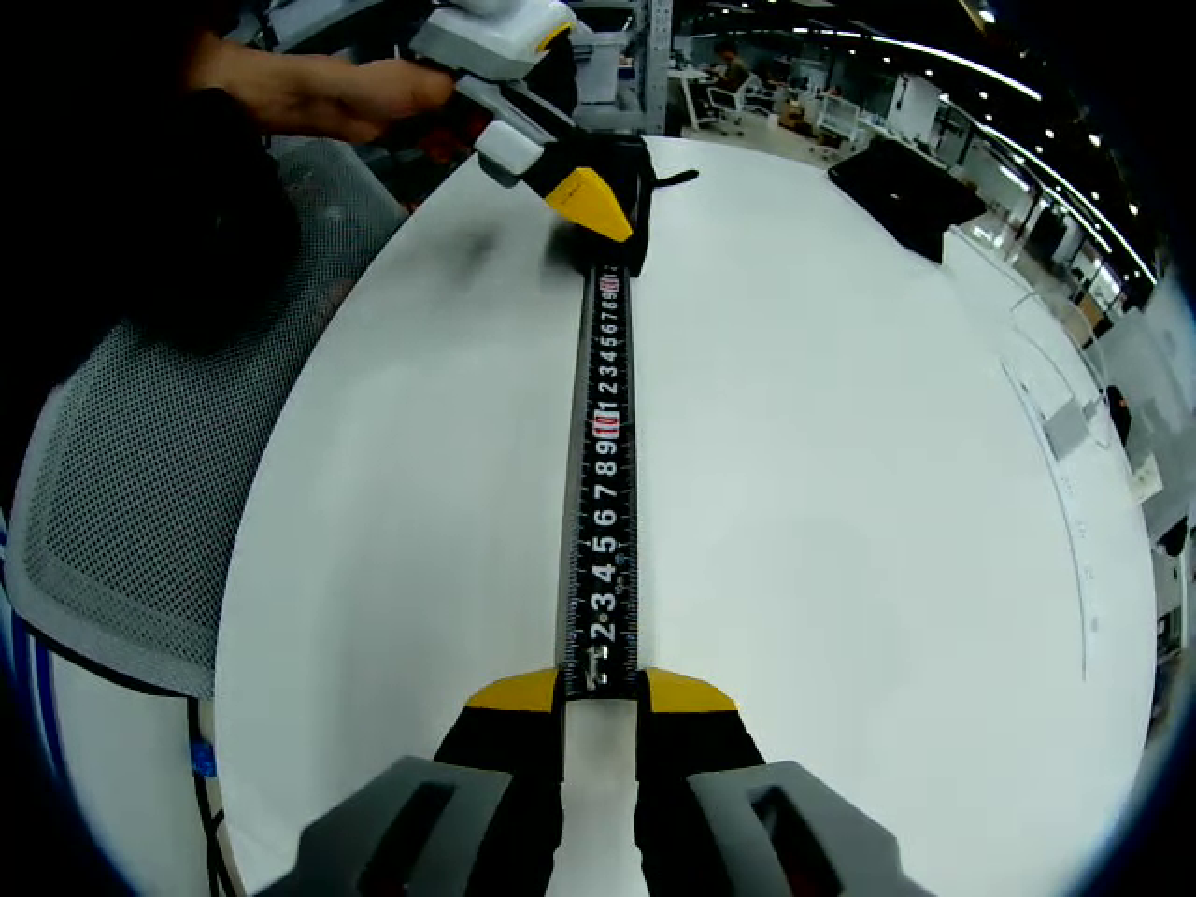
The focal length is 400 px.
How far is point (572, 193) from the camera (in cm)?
16.9
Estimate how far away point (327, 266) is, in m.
0.239
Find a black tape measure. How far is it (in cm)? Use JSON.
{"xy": [600, 598], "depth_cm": 11.9}
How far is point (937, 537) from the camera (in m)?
0.151
